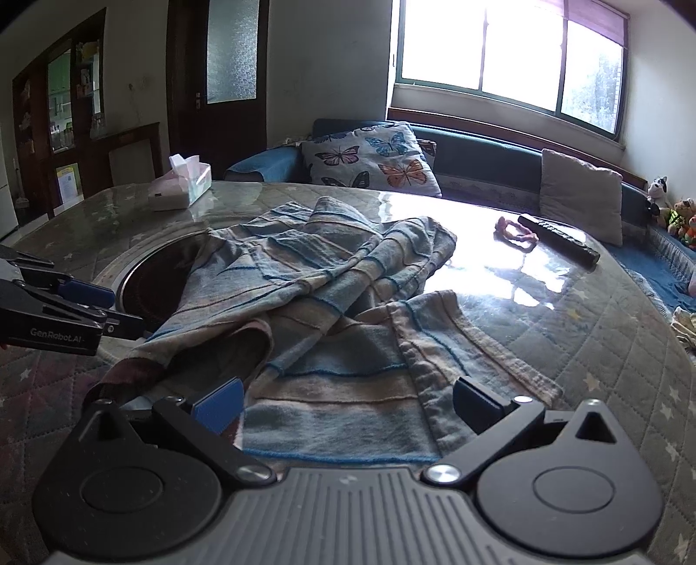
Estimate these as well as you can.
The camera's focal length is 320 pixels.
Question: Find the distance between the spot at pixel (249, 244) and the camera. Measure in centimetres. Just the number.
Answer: 33.3

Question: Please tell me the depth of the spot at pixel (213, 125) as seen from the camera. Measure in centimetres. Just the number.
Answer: 205.6

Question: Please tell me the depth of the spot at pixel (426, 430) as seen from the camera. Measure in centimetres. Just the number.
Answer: 17.6

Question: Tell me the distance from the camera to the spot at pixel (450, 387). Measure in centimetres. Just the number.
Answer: 19.5

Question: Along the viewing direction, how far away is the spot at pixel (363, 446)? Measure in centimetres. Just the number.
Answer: 17.4

